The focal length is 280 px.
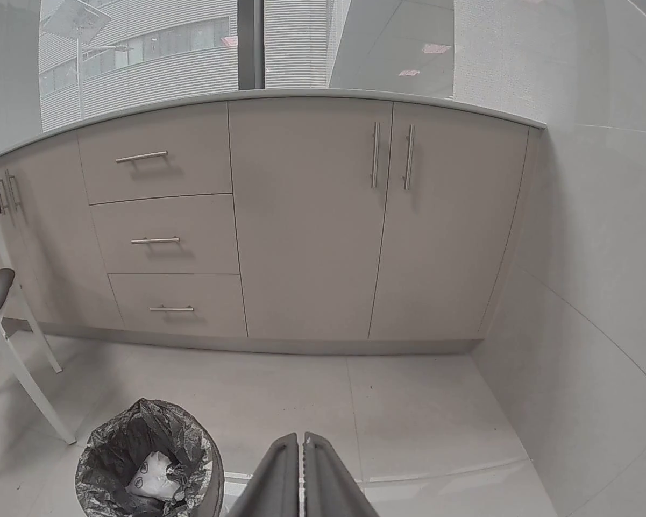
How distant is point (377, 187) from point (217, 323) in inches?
23.93

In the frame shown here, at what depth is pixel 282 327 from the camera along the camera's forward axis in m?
0.823

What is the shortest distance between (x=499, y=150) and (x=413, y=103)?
253 millimetres

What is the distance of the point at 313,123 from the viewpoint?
2.003 feet

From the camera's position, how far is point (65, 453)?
0.442m

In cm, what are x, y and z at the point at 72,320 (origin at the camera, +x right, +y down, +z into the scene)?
(-94.6, 21.1, 79.0)

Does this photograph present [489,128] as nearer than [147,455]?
No

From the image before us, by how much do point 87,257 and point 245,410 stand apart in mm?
687

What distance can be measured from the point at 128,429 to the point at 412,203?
786 millimetres

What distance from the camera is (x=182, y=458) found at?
0.338 metres

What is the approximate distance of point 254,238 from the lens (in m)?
0.711

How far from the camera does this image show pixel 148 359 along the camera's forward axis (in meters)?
0.842

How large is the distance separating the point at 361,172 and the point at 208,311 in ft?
1.920

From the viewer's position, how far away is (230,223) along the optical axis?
2.276ft

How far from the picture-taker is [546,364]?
57.5cm

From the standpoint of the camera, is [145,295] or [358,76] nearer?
[145,295]

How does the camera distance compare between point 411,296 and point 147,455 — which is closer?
point 147,455

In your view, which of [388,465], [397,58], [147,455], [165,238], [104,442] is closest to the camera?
[104,442]

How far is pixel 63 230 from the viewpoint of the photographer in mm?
664

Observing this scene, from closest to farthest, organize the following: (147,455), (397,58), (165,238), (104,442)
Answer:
1. (104,442)
2. (147,455)
3. (165,238)
4. (397,58)

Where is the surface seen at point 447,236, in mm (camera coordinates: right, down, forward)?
(333, -63, 723)

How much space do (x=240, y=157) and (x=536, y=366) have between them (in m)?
0.920

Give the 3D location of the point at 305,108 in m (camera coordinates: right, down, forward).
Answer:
(-0.035, -0.339, 0.598)
